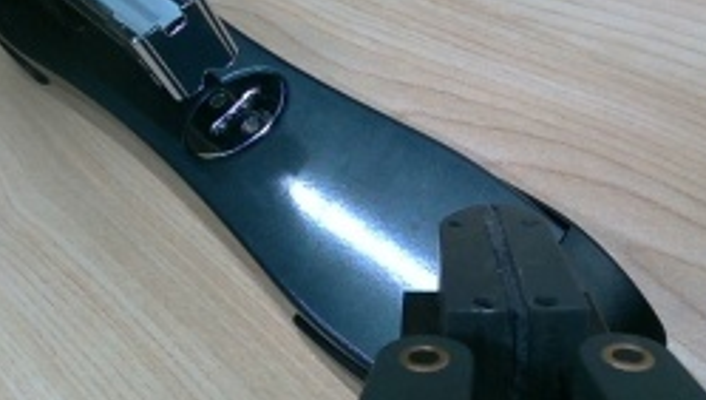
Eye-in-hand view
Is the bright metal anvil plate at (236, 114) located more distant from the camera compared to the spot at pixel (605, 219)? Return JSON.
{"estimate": true}
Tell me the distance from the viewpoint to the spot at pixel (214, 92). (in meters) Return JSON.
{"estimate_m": 0.158}
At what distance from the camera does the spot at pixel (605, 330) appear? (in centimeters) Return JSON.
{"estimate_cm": 7.5}
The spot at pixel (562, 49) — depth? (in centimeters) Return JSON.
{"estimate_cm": 15.6}
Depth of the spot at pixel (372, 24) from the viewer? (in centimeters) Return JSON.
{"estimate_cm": 18.3}
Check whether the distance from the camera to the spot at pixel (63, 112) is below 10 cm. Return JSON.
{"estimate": false}
